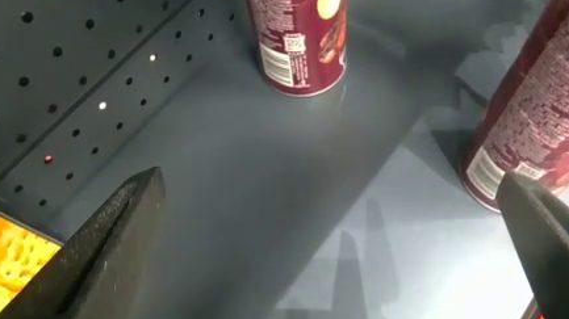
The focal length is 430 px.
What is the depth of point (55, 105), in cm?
25.3
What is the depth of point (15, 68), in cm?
22.2
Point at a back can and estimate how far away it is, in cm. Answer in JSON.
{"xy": [297, 26], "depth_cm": 25.7}
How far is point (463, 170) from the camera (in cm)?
28.1
